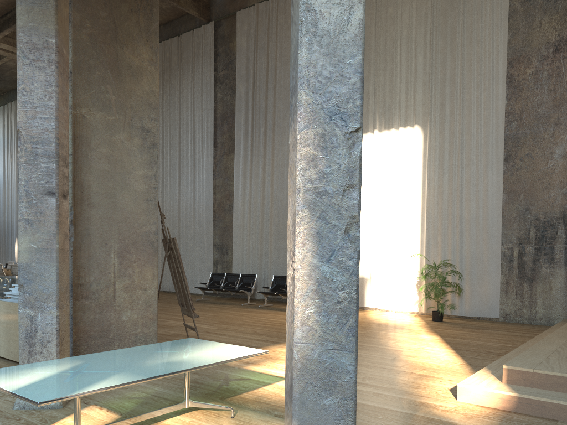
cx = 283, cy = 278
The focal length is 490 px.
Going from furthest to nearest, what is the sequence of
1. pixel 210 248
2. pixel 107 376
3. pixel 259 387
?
pixel 210 248, pixel 259 387, pixel 107 376

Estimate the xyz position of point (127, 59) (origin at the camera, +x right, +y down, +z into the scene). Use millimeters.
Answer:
(-1738, -2441, 5427)

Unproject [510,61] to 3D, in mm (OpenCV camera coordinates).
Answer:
(4774, -4551, 10220)

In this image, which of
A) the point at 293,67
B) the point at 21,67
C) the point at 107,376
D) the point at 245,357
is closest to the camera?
the point at 293,67

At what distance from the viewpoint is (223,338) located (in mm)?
7780

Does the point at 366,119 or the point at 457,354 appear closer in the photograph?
the point at 457,354

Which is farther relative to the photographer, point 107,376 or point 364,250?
point 364,250

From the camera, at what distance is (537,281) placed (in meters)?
10.0

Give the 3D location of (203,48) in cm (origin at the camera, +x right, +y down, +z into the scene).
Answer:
(-256, -734, 1556)

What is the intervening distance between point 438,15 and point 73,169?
950 centimetres

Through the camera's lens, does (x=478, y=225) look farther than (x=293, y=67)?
Yes

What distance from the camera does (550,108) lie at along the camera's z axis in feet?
32.2

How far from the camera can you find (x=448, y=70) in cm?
1085

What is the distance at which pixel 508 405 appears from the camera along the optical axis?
4.25 metres

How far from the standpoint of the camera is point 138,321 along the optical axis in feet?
18.6

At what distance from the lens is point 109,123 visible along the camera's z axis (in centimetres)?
528

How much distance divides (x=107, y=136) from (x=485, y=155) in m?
8.14

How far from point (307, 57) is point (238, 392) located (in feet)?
10.6

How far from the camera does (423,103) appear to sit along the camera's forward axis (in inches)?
443

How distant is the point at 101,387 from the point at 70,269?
103 inches

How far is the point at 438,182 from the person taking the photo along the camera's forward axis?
36.3ft

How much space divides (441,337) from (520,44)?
6540 mm

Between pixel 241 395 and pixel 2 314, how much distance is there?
133 inches
